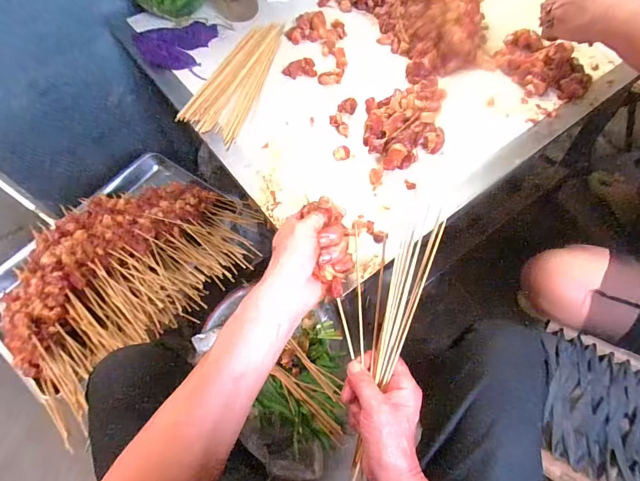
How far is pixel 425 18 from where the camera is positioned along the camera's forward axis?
23.93 inches

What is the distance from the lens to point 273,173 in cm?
52.2

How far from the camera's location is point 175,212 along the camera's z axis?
2.292 feet

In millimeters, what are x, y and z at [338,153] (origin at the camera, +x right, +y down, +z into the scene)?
(29, -128, 513)

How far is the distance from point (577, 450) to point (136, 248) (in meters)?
0.78

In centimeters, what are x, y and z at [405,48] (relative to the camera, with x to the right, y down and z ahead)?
(15.7, -35.3, 63.3)

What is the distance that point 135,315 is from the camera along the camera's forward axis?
0.60 meters

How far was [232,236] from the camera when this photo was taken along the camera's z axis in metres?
0.72

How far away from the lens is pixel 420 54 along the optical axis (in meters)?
0.58

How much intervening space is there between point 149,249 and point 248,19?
509 mm

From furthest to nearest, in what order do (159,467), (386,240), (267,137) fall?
(267,137), (386,240), (159,467)

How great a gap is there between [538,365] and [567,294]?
0.20m

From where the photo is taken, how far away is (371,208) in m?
0.47

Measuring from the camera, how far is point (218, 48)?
701mm

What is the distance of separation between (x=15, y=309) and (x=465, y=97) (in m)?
0.82

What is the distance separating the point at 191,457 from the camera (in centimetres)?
29.2

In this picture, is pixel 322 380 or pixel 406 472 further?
pixel 322 380

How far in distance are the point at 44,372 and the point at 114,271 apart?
19.7 cm

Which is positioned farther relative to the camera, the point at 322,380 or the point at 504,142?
the point at 322,380

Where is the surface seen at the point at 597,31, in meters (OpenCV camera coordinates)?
(0.395, -0.296, 0.473)

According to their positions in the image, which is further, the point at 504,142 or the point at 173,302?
the point at 173,302

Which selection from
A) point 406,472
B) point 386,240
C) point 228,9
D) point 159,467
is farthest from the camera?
point 228,9

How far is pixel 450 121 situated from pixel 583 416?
495 millimetres
